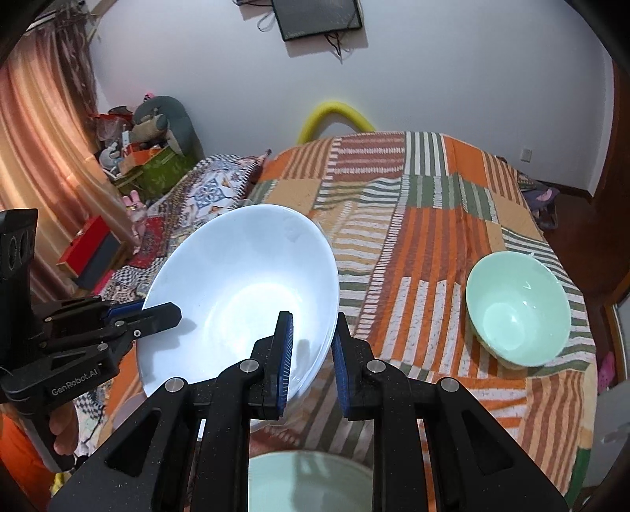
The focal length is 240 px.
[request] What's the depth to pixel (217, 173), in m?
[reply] about 0.683 m
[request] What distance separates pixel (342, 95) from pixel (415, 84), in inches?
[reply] about 16.0 in
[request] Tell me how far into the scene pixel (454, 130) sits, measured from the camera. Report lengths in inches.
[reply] about 41.5 in
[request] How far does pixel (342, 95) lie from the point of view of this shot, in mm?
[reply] about 1075 mm
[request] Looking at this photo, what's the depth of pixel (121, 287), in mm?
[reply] about 618 mm
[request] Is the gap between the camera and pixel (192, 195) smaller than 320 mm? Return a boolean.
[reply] false
